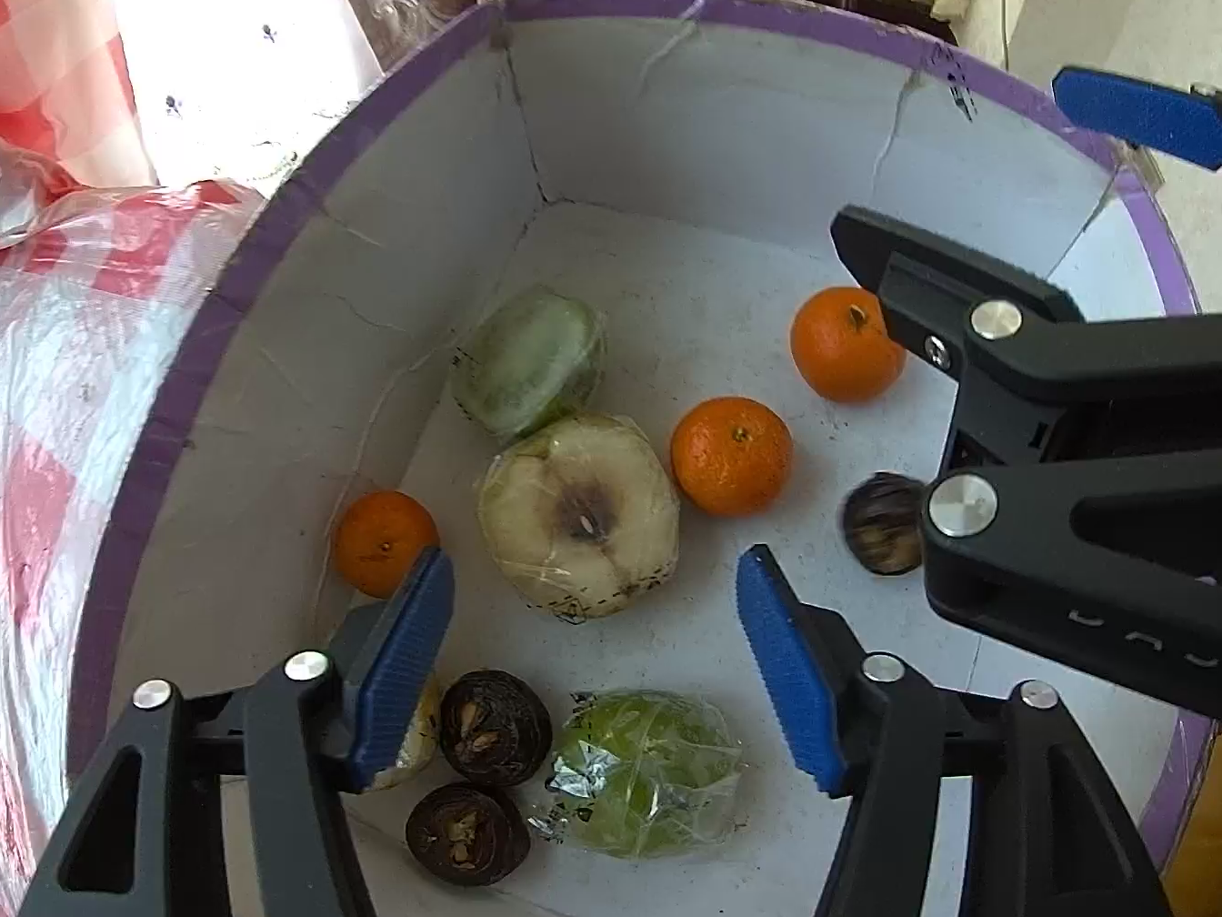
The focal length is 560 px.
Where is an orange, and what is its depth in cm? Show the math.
Location: (729, 448)
Endpoints: (671, 456), (791, 456)
Span in pixels = 791 - 671 = 120 px
Actual span ≈ 4.0 cm
Depth = focal length * actual span / span in pixels = 560 * 4.0 / 120 = 18.7 cm
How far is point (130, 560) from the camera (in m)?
0.101
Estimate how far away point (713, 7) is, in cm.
15.1
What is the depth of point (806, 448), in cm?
20.1
